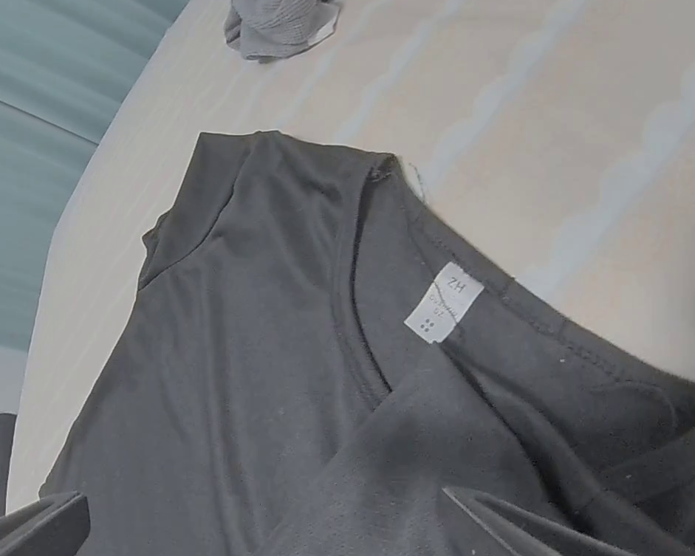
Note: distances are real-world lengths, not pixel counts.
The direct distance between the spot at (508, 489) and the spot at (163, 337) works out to 26.7 cm.
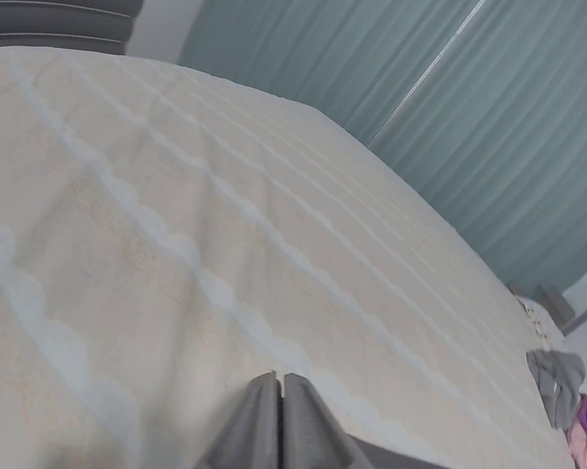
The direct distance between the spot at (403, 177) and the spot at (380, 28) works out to 91.5 cm.
